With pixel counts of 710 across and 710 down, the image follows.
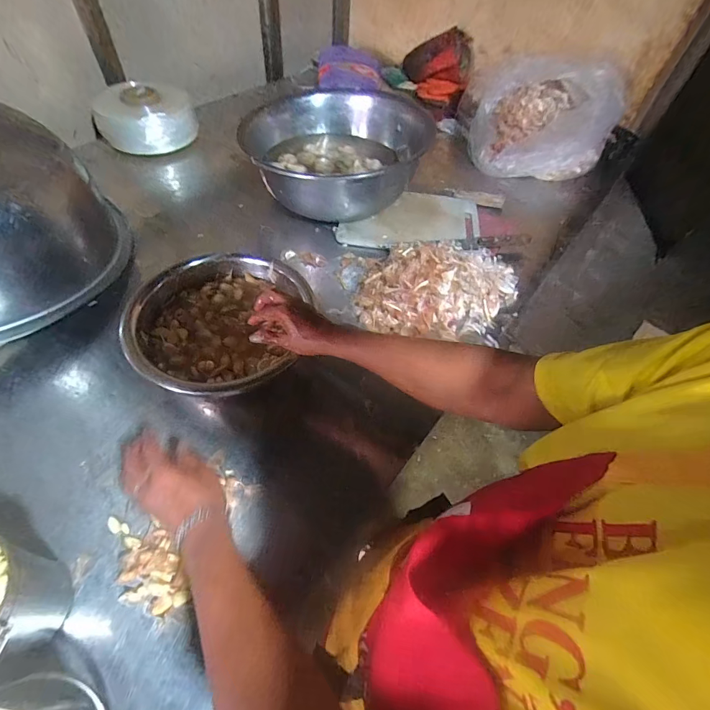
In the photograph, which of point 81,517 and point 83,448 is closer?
point 81,517

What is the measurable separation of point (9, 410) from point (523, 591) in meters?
0.733

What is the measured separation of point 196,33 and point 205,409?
4.061 feet

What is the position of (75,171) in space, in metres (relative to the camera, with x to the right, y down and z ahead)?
(-0.536, -0.351, 0.700)

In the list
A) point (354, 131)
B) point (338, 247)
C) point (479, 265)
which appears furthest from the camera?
point (354, 131)

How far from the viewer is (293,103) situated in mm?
931

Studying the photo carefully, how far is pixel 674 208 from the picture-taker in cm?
151.8

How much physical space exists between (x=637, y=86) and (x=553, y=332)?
1.035m

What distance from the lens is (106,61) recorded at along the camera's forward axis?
994 millimetres

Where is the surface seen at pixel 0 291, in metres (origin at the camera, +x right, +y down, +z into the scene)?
(-0.555, -0.100, 0.572)

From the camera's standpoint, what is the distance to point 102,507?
0.498 meters

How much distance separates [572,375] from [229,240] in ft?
2.598

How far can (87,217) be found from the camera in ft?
2.374

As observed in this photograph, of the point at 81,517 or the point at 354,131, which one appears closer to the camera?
the point at 81,517

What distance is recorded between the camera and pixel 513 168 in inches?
40.92

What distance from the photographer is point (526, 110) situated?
105.4 cm

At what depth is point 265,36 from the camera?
1.275 metres

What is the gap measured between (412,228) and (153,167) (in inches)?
28.75

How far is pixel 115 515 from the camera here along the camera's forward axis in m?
0.493

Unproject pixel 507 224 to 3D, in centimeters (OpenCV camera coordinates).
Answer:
(42.3, -36.4, 101.5)

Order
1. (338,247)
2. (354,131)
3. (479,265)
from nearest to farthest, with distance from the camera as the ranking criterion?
(479,265)
(338,247)
(354,131)

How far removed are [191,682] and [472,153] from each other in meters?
1.309

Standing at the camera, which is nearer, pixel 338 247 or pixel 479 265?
pixel 479 265
